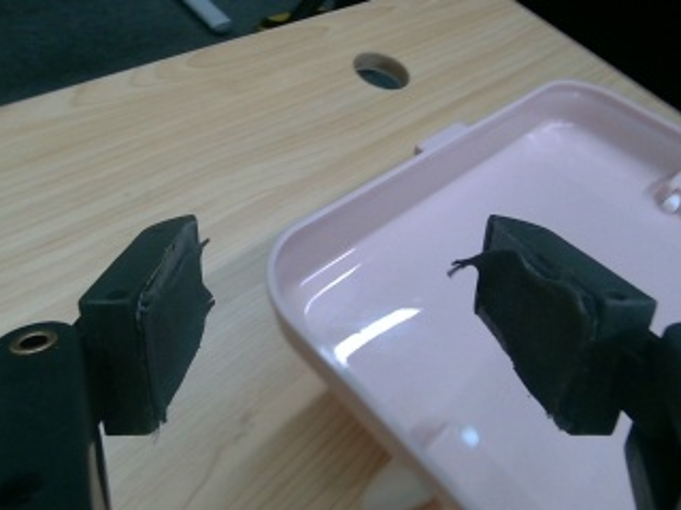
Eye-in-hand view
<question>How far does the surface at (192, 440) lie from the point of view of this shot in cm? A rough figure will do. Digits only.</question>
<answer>20</answer>
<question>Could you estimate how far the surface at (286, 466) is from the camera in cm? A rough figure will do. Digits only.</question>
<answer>20</answer>
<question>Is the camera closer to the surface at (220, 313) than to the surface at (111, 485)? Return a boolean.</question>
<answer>false</answer>
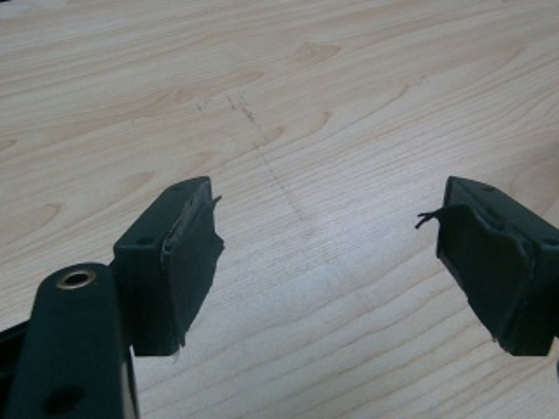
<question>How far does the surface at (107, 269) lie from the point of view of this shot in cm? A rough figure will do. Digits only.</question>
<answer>7</answer>
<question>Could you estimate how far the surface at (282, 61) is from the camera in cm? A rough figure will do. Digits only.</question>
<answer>28</answer>
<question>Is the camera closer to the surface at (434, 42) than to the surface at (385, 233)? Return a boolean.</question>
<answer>false</answer>
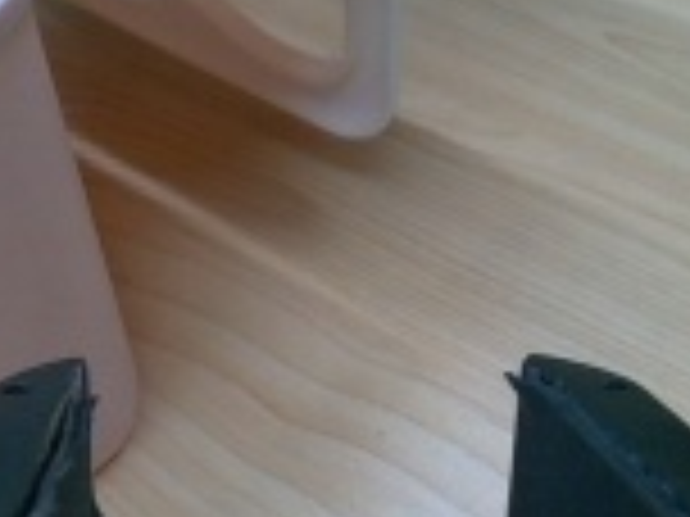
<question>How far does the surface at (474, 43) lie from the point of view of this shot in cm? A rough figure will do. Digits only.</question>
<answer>36</answer>
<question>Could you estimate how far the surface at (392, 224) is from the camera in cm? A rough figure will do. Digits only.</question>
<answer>30</answer>
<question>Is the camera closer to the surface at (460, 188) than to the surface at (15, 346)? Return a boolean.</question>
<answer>false</answer>
